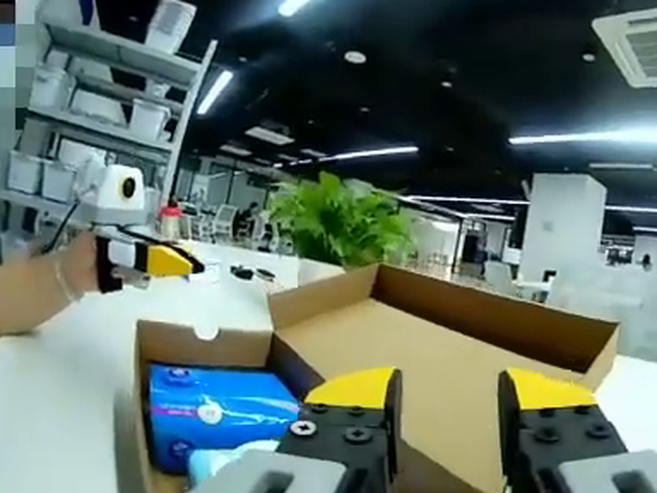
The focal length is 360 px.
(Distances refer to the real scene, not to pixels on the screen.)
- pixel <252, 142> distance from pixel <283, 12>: 126.9 in
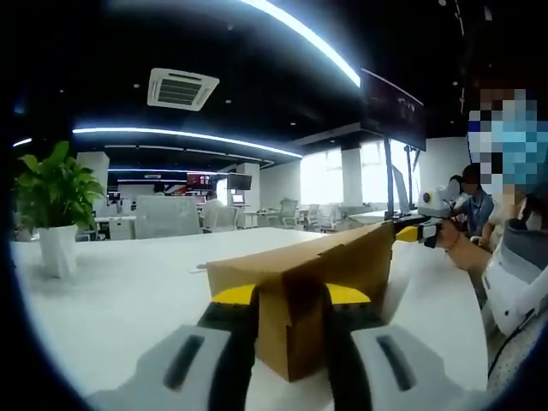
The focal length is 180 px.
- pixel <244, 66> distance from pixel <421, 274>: 104.3 in
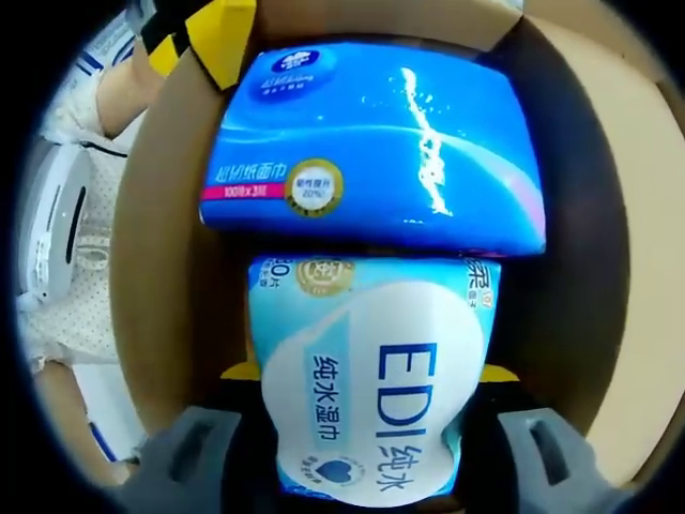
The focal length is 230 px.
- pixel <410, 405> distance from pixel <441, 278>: 1.7 in
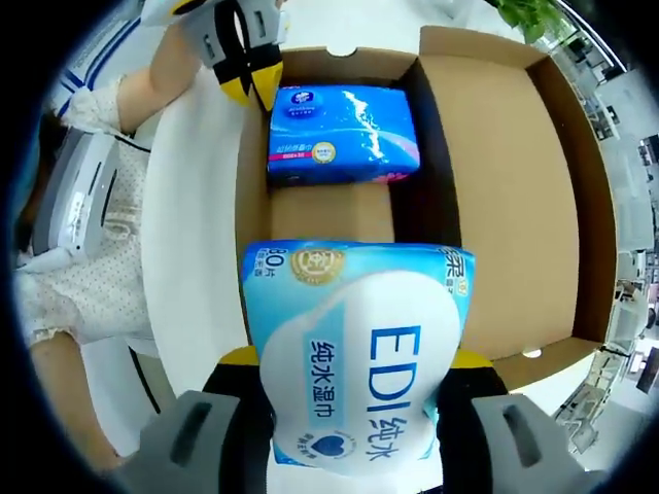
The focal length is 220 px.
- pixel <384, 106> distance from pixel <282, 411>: 9.0 in
